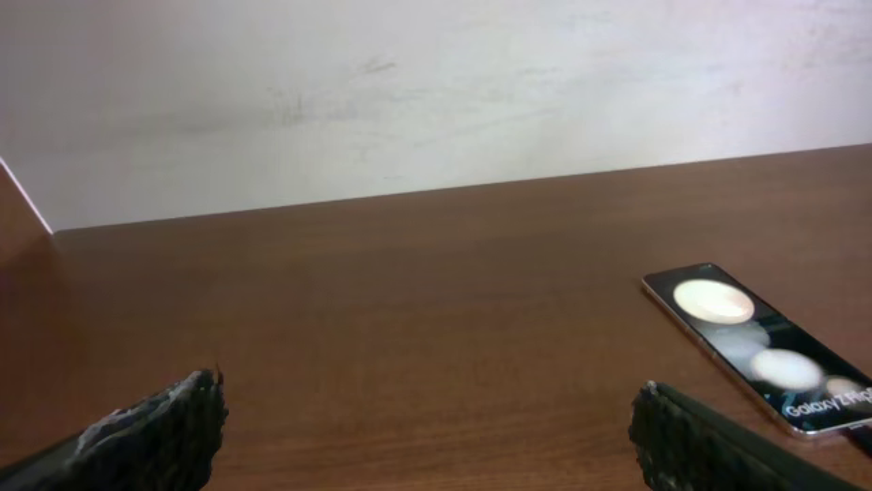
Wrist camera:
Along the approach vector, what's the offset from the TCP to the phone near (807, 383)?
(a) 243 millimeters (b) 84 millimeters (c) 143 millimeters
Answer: c
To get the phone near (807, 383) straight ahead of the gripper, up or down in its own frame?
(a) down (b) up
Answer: a
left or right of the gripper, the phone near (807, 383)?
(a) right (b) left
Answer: a
